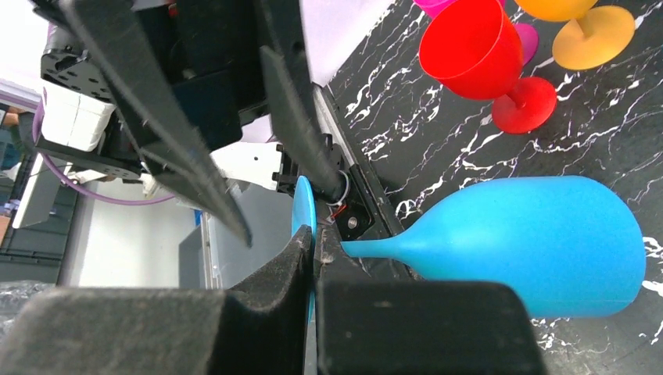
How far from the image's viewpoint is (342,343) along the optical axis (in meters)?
0.030

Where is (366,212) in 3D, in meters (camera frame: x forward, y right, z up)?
(0.561, 0.056, -0.036)

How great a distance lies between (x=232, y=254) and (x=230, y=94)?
734 mm

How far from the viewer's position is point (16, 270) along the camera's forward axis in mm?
1870

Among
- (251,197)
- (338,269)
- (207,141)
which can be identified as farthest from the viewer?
(251,197)

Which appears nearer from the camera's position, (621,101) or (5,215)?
(621,101)

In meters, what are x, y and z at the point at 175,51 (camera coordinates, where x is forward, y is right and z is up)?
(0.167, -0.078, 0.069)

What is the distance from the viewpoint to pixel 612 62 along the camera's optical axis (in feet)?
1.183

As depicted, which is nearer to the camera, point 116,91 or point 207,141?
point 116,91

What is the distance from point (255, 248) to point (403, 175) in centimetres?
42.3

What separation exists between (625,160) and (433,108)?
0.251 m

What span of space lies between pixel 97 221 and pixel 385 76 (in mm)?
2402

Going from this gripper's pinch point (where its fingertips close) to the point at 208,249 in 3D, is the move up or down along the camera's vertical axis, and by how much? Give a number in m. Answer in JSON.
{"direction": "down", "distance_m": 0.152}

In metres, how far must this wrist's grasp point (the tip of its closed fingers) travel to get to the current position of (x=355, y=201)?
0.439

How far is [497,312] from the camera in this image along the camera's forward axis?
0.107ft

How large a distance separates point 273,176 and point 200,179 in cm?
34.7

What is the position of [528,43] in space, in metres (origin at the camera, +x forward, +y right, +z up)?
(0.432, 0.254, 0.190)

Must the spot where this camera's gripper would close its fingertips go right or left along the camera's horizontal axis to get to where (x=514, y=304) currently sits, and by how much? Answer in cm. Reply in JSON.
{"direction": "right", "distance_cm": 2.6}

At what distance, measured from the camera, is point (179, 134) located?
0.151 m

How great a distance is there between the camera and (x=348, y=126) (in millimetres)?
660

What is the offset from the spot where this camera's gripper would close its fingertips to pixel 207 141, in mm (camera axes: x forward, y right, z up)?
(55, -67, 48)

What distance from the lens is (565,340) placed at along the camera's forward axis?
329mm

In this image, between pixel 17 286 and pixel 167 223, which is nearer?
pixel 17 286

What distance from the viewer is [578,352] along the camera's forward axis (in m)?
0.320

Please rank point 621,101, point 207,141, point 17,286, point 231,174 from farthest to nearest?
point 17,286
point 231,174
point 621,101
point 207,141

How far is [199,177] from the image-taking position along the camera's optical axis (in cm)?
15.7

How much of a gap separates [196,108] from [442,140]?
15.27 inches
